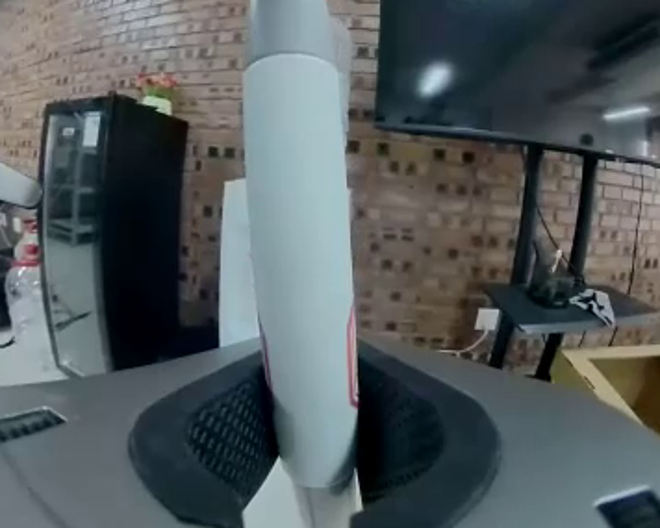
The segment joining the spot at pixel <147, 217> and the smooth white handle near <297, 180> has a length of 1066 millimeters.
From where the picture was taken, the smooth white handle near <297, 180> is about 66 millimeters away.
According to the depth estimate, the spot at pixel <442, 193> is 983 millimeters from the camera.
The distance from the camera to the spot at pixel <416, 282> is 1098 millimeters.
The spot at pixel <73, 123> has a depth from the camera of 625 millimeters.
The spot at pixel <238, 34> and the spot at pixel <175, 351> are 1360 millimeters apart.
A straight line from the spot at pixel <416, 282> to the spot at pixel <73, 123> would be 1350 millimeters long.
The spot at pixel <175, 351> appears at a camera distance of 1116 millimeters.
